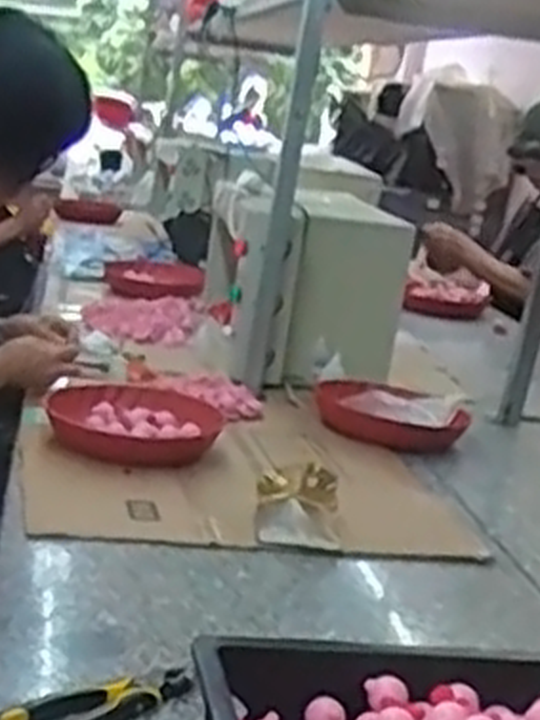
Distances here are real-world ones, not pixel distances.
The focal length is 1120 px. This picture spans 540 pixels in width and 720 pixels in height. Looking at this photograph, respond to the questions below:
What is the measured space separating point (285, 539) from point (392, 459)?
1.327ft

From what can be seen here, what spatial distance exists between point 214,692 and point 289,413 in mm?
1022

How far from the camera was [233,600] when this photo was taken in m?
1.092

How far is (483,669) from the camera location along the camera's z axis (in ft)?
2.773

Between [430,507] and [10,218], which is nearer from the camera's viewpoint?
[430,507]

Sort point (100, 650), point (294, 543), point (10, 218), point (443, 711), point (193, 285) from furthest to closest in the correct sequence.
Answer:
point (10, 218) > point (193, 285) > point (294, 543) > point (100, 650) > point (443, 711)

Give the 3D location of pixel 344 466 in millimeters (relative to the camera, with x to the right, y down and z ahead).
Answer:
(100, 144, 1517)

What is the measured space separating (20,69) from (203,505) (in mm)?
594

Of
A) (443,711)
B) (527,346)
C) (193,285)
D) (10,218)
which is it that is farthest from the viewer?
(10,218)

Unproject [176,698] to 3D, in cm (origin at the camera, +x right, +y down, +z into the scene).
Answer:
(-7.4, 27.2, 87.7)

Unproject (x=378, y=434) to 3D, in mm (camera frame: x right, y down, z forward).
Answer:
(157, 110, 1650)

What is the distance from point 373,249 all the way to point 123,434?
60.0 centimetres

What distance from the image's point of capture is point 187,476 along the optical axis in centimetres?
142.1

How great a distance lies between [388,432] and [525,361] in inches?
12.48

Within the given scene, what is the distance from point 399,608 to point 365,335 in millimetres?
823

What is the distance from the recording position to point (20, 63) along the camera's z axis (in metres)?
1.442

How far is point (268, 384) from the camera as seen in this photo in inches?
73.57

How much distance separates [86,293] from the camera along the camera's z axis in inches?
98.30

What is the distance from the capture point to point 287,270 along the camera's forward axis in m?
1.825

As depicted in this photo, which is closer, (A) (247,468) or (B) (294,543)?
(B) (294,543)

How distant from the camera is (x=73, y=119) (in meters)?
1.495

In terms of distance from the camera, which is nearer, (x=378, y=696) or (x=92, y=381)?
(x=378, y=696)

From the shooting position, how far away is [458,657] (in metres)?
0.848
